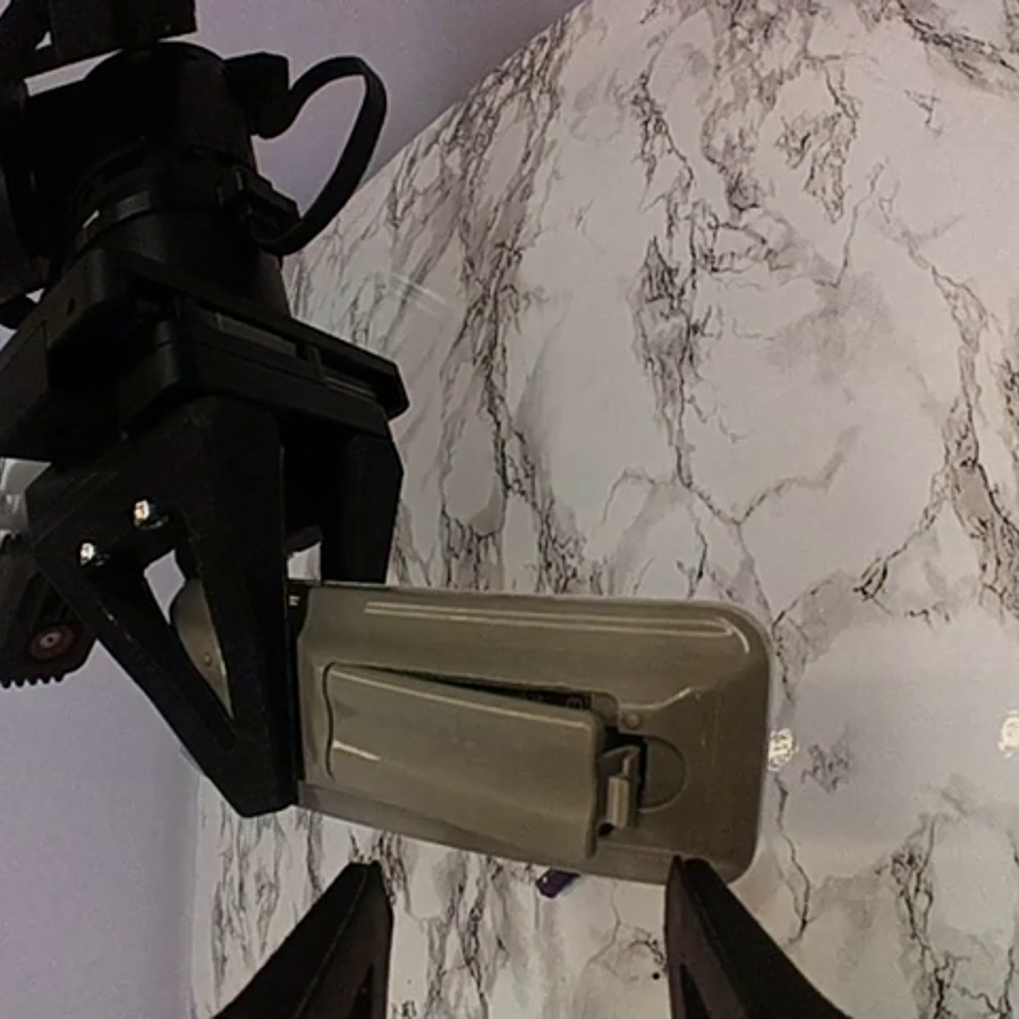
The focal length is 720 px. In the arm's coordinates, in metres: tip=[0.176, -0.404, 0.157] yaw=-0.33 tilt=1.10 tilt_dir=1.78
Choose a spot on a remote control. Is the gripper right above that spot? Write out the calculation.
Remote control: pixel (676, 680)
Going straight down, the gripper lands at: (620, 888)
Error right in the picture ≈ 0.019 m
Error up in the picture ≈ 0.032 m
Picture right, in the arm's axes = (cos(yaw), sin(yaw)) = (cos(-0.33), sin(-0.33)) = (0.946, -0.324)
Picture up, in the arm's axes = (-sin(yaw), cos(yaw)) = (0.324, 0.946)
Move = error right * picture right + error up * picture up = 0.019 * (0.946, -0.324) + 0.032 * (0.324, 0.946) = (0.028, 0.024) m
Goal = tip + move = (0.176, -0.404) + (0.028, 0.024) = (0.204, -0.380) m
Distance to move = sqrt(0.028^2 + 0.024^2) = 0.037 m
Lined up (within 0.02 m)? 0.037 >= 0.02, so no
